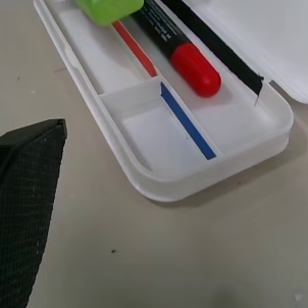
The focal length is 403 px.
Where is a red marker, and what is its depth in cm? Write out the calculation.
Location: (177, 53)
Endpoints: (165, 53), (185, 36)
Apparent size = √((185 − 165)² + (53 − 36)²) = 26 px
Actual size ≈ 1.6 cm
Depth = focal length × actual size / apparent size = 403 × 1.6 / 26 = 24.8 cm
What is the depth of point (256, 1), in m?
0.23
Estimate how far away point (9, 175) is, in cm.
7.0
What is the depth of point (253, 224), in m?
0.17
